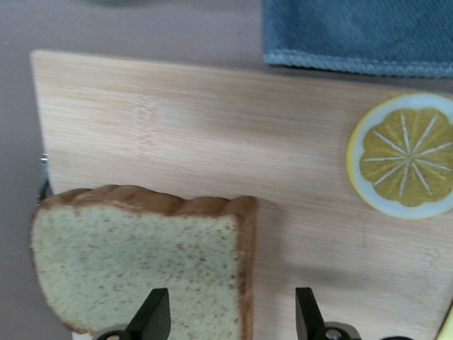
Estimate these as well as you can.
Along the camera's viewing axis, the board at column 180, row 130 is 18cm out.
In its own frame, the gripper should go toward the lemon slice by 8cm right and 7cm up.
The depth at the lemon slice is 15cm.
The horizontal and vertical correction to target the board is 3cm left and 8cm up.
